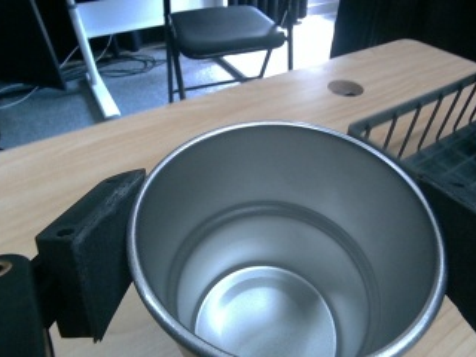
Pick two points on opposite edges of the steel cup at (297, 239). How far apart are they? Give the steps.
Real size ≈ 7.5 cm
Endpoints: (128, 239), (442, 239)
Size in the image = 442 − 128 = 314 px
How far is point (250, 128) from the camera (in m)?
0.10
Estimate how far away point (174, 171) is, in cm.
9.4
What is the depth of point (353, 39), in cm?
152.9
